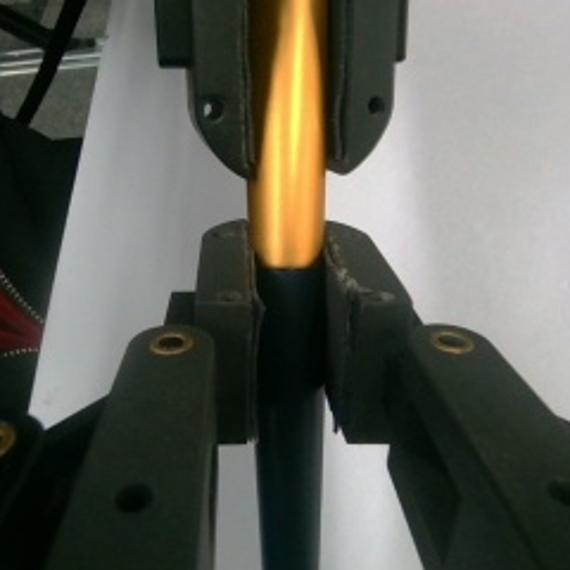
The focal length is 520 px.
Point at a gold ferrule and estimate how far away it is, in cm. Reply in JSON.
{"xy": [283, 203], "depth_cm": 8.8}
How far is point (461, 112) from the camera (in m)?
0.204
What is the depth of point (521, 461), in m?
0.052
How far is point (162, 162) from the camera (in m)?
0.215
